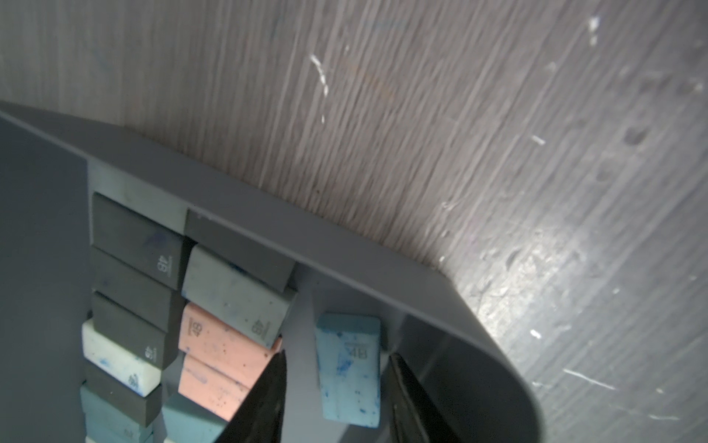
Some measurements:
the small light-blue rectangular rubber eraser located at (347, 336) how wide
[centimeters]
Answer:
about 2.5 cm
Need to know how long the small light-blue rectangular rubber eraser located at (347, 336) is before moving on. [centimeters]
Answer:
about 4.4 cm
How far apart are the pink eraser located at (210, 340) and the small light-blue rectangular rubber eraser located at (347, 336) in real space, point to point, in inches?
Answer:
about 2.5 in
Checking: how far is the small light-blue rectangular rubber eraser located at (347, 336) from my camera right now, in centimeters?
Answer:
about 9.5 cm
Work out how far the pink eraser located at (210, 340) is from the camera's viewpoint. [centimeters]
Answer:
about 11.2 cm
